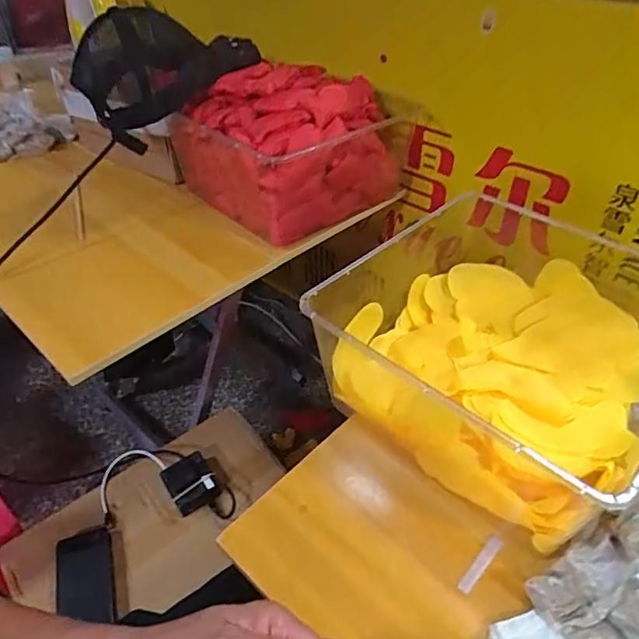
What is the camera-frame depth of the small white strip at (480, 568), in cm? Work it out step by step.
Edges: (499, 537), (461, 592)
Physical size across the line of sight ≈ 5.7 cm
Size in pixels = sqrt((499 - 461)^2 + (592 - 537)^2) = 67 px
Focal length ≈ 520 px
Distance = focal length * physical size / size in pixels = 520 * 5.7 / 67 = 44.2 cm
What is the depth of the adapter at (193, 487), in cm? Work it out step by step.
Edges: (180, 458), (207, 505)
Physical size across the line of sight ≈ 8.7 cm
Size in pixels = sqrt((207 - 180)^2 + (505 - 458)^2) = 54 px
Distance = focal length * physical size / size in pixels = 520 * 8.7 / 54 = 83.8 cm
